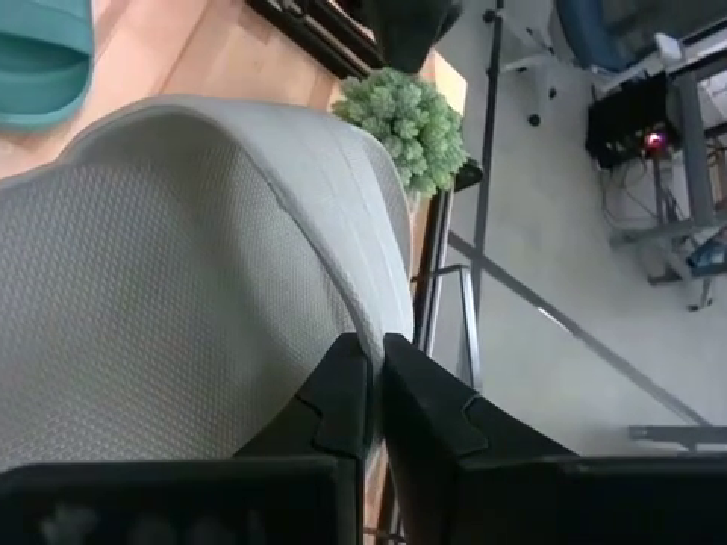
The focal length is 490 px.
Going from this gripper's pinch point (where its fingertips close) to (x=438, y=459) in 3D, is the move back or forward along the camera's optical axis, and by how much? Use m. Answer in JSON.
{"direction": "back", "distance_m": 0.041}

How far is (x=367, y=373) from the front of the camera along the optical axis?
3.41 inches

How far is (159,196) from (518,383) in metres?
2.328

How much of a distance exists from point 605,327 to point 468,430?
321.5 cm

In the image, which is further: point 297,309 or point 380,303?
point 297,309

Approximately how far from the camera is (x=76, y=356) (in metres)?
0.117

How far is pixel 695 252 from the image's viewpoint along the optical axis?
3.399 m

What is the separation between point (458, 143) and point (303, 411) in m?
0.475

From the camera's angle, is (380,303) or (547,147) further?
(547,147)

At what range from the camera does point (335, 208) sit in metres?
0.105

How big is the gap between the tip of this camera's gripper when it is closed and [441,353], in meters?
1.893

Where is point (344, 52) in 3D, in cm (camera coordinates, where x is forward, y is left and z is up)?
(59.7, 2.4, 26.8)

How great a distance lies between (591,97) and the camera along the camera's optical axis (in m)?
3.751

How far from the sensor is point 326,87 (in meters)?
0.585

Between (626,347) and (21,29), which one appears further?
(626,347)

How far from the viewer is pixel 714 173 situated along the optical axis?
124.06 inches

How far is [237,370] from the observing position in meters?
0.134

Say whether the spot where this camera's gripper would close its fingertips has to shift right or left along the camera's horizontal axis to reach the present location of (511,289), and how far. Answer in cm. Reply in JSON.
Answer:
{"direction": "right", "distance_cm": 69.8}

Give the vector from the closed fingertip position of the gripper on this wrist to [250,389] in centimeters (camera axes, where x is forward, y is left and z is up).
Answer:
(2.5, 3.5, -1.4)

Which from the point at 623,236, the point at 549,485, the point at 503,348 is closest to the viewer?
the point at 549,485

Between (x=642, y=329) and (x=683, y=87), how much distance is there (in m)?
1.651

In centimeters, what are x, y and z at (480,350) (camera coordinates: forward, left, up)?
(214.0, -49.7, -33.2)

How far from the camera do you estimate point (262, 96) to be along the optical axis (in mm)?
514

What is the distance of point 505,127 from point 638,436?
188.6 centimetres

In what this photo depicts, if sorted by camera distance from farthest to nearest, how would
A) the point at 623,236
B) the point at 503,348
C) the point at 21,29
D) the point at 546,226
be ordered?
the point at 623,236, the point at 546,226, the point at 503,348, the point at 21,29

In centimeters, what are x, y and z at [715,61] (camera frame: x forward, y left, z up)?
(343.3, -237.1, 142.6)

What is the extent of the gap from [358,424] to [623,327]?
3.453m
